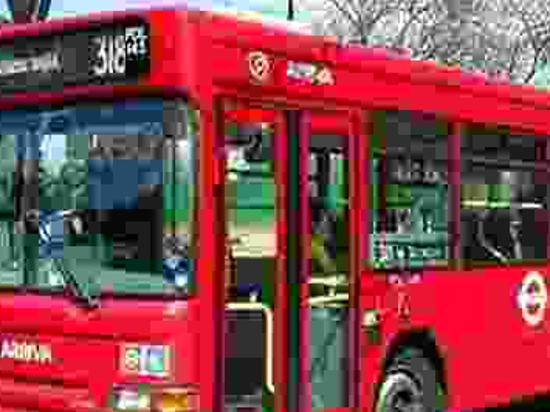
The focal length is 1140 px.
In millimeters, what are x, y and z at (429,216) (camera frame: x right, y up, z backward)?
(1169, -76, -8583)

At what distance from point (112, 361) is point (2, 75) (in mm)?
2017

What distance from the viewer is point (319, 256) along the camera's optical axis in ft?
24.4

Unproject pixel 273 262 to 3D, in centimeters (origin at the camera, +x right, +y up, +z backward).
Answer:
(-1, -35, -704)

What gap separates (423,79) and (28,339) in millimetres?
3616

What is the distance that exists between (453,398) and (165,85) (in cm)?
374

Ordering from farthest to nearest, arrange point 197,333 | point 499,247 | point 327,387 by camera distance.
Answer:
point 499,247
point 327,387
point 197,333

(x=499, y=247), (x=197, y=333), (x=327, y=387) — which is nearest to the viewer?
(x=197, y=333)

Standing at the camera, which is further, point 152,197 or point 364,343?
point 364,343

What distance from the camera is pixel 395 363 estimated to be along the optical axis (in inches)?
325

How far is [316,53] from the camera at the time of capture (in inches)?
301

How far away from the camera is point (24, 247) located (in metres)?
6.92

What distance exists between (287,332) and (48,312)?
57.2 inches

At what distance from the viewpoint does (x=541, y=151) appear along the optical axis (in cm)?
996

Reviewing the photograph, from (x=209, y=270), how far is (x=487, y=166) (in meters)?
3.52

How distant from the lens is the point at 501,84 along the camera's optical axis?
9528 millimetres

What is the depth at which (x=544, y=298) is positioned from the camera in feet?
32.7

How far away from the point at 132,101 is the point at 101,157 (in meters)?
0.37

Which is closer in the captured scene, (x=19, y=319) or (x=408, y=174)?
(x=19, y=319)

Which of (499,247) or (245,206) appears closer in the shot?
(245,206)

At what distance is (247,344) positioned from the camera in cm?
686

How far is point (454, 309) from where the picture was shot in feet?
29.0

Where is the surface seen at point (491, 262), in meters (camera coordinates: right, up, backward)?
(1.78, -0.46, -9.29)
